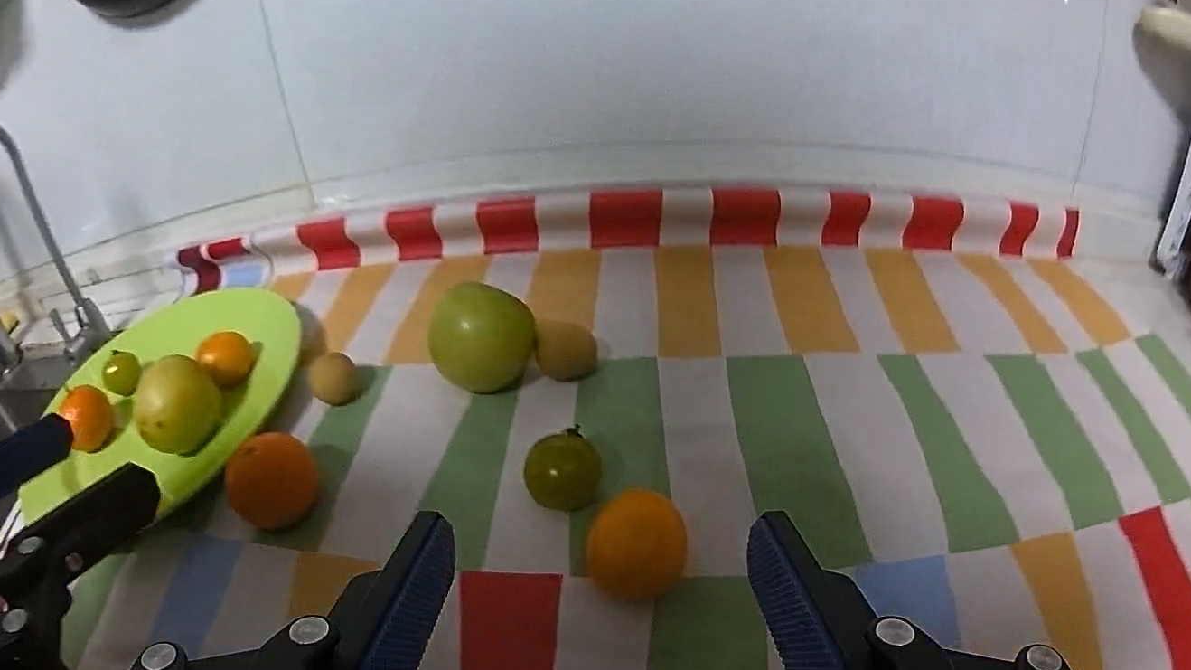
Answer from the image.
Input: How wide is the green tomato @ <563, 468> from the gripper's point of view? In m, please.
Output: Approx. 0.028 m.
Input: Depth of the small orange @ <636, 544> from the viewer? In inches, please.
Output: Approx. 6.3 in.
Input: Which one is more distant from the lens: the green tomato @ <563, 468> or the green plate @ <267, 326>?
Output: The green plate.
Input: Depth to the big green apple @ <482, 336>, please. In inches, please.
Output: Approx. 9.0 in.
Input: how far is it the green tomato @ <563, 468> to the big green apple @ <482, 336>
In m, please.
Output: Approx. 0.072 m.
